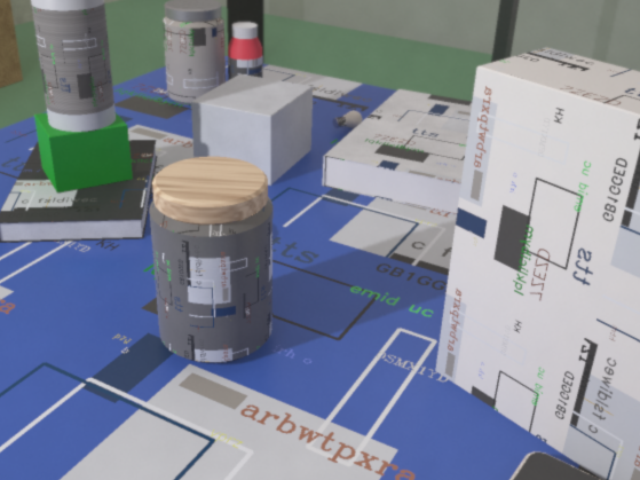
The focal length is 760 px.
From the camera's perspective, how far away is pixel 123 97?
94.3 centimetres

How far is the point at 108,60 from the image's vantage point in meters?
0.65

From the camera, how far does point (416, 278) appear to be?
1.973 feet

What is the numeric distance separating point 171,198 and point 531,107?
20.9cm

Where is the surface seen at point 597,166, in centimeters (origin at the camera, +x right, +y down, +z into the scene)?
(13.4, -3.5, 36.7)

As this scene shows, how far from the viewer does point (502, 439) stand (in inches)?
17.76

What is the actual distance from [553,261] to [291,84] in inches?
17.57

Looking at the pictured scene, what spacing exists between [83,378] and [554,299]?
29.2 centimetres

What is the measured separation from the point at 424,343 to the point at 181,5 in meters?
0.55

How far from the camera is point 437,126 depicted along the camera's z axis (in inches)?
31.64

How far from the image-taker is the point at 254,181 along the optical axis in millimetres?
469

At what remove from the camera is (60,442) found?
1.431 feet

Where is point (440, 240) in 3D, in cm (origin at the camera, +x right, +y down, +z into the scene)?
(10.4, 0.0, 65.7)

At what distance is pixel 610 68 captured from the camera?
40.6 cm

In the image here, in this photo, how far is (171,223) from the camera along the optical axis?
0.45 m

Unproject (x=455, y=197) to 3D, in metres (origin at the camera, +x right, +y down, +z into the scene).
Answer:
(0.123, -0.039, 0.693)
